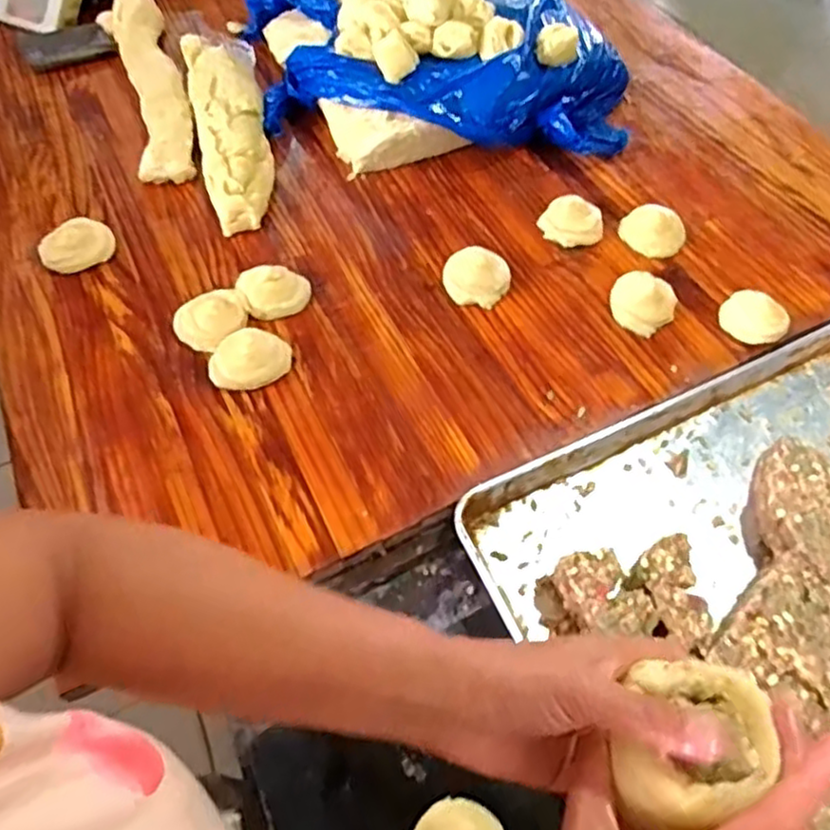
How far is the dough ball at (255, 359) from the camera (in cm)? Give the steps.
Opposite edges: (208, 359), (293, 359)
Real size: about 9.5 cm
Apparent size = 293 - 208 = 85 px
Focal length: about 700 px
Depth = focal length * real size / apparent size = 700 * 9.5 / 85 = 78.2 cm
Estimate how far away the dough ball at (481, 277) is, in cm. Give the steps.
Opposite edges: (441, 277), (511, 277)
Real size: about 8.7 cm
Apparent size = 511 - 441 = 70 px
Depth = focal length * real size / apparent size = 700 * 8.7 / 70 = 87.0 cm
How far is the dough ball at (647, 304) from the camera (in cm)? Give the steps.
Opposite edges: (609, 303), (677, 303)
Real size: about 8.4 cm
Apparent size = 677 - 609 = 68 px
Depth = focal length * real size / apparent size = 700 * 8.4 / 68 = 86.5 cm
